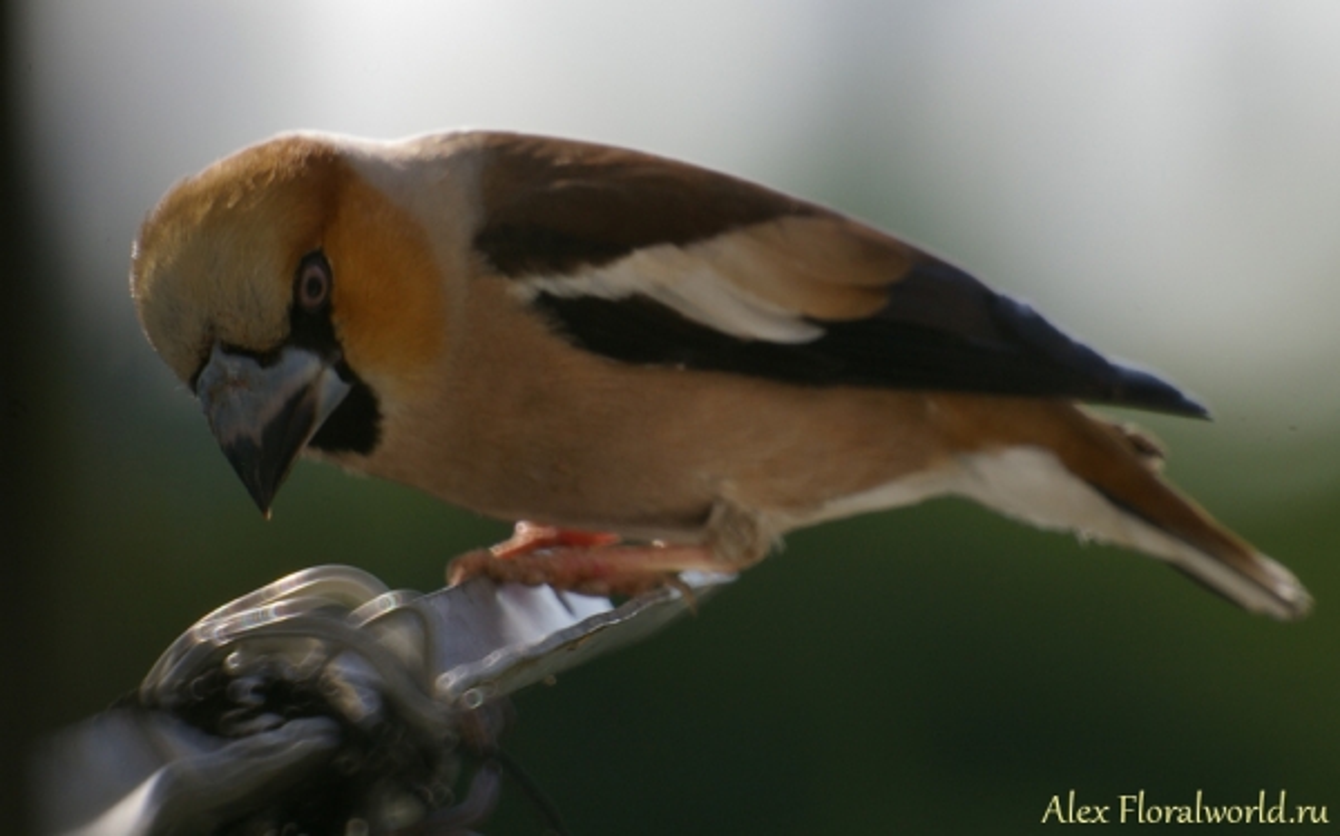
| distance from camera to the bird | 26 cm |
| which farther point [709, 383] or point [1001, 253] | point [1001, 253] |
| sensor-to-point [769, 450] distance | 27 cm |
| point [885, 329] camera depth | 26 cm |
